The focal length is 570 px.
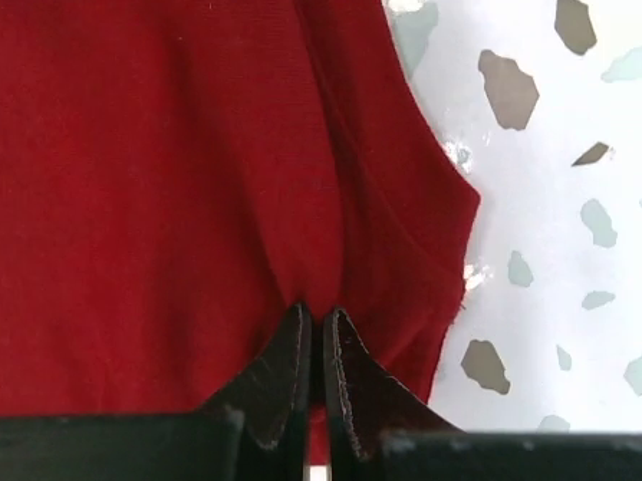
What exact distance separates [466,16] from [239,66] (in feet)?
0.182

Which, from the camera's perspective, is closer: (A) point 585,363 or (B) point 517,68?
(B) point 517,68

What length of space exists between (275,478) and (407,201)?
105mm

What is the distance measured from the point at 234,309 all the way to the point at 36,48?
84 mm

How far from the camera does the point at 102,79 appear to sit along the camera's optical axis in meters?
0.144

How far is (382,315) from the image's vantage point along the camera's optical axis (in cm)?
15.0

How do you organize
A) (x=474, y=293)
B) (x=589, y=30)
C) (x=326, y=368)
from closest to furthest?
(x=326, y=368), (x=589, y=30), (x=474, y=293)

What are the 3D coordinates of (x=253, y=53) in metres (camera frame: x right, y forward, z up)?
(-0.016, 0.136, 0.045)

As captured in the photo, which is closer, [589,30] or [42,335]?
[589,30]

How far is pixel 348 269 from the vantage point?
0.480 feet

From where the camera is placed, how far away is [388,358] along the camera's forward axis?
153 millimetres

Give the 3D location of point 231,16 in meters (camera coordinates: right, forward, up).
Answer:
(-0.021, 0.135, 0.053)

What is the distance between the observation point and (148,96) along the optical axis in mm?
143

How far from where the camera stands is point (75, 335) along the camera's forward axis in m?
0.165

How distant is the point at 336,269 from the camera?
144mm

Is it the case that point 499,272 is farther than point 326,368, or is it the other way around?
point 499,272

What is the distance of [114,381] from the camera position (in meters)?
0.166

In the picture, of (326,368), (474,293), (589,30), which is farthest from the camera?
(474,293)

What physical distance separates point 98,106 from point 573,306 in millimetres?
137

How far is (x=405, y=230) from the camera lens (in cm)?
14.5

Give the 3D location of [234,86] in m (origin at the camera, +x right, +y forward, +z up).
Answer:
(-0.021, 0.139, 0.038)

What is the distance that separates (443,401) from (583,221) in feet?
0.213
